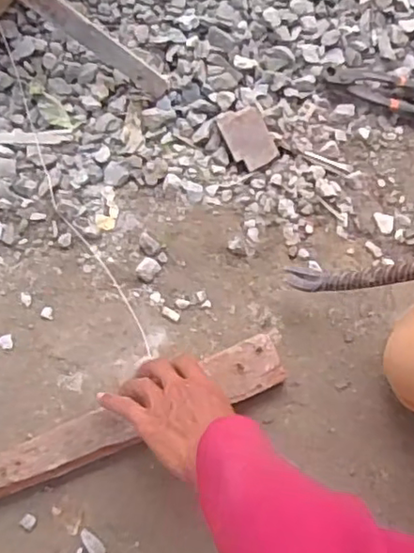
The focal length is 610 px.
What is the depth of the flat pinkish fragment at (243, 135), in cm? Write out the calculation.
Edges: (233, 110), (262, 170)
Actual size ≈ 8.1 cm
Apparent size = √((262 − 233)² + (170 − 110)²) = 67 px
Distance = focal length × actual size / apparent size = 610 × 8.1 / 67 = 73.7 cm
